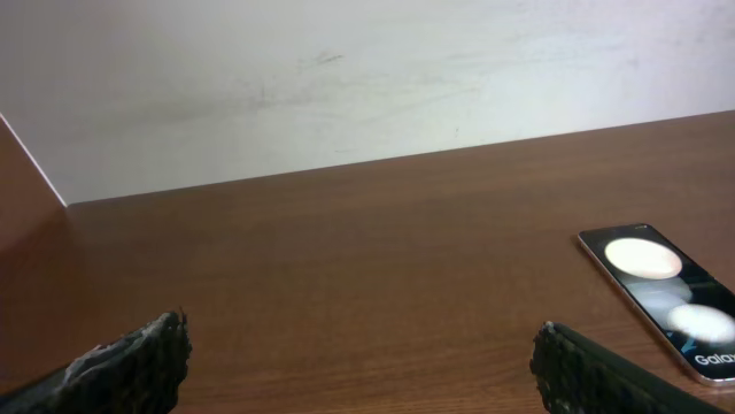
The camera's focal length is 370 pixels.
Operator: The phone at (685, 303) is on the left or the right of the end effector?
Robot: right
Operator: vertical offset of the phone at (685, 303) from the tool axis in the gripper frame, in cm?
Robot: down by 11.9 centimetres
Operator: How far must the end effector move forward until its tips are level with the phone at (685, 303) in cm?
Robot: 15.3 centimetres
